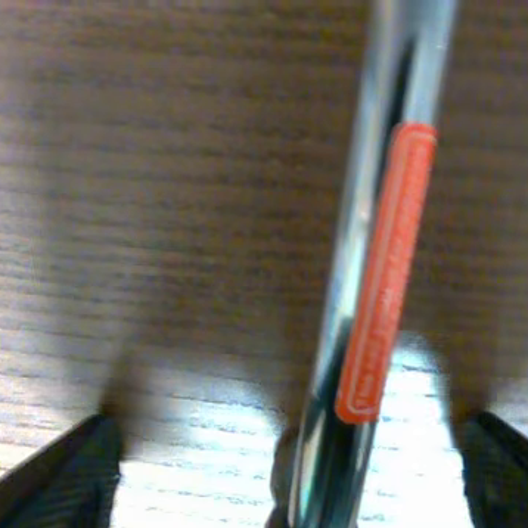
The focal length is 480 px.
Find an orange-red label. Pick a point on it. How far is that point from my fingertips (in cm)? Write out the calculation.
Where the fingertips would meet: pixel (306, 436), depth ≈ 9.5 cm
Orange-red label: pixel (391, 248), depth ≈ 5.1 cm
Ahead = object depth − fingertip depth = 5.1 − 9.5 = -4.4 cm
Right of the fingertips ≈ 0.9 cm
Down from the fingertips ≈ -3.6 cm
Distance = √(ahead² + right² + down²) = √((-4.4)² + 0.9² + (-3.6)²) = 5.8 cm
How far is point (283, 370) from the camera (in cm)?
9.2
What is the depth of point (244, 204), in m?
0.080
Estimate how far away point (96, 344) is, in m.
0.091
